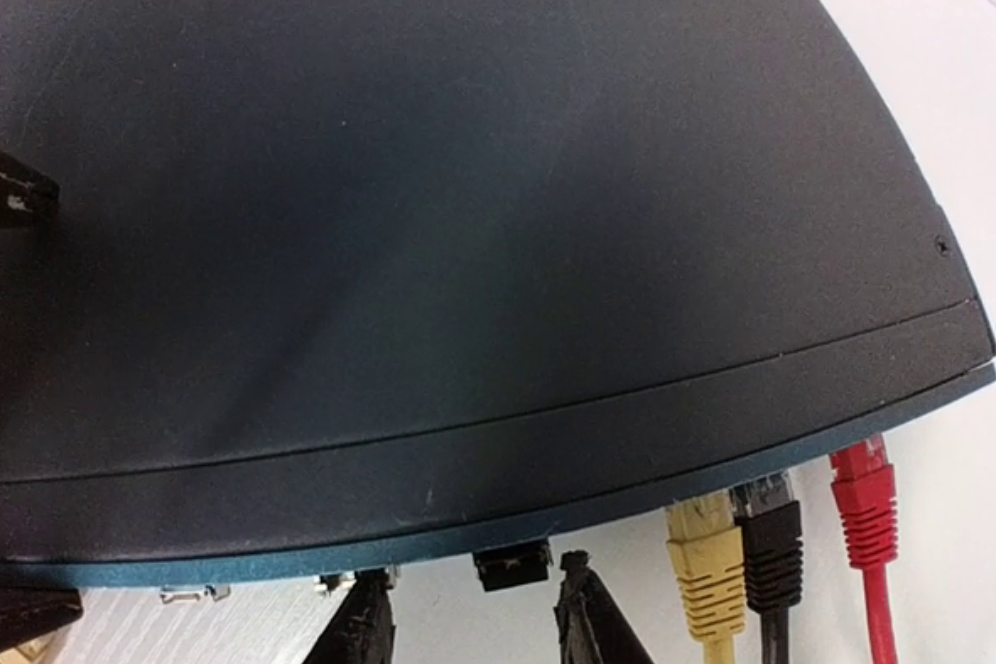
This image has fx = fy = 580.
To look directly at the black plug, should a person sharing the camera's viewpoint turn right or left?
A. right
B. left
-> A
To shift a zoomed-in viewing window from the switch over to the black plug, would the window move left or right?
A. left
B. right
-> B
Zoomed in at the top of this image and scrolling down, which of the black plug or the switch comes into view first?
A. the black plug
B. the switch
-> B
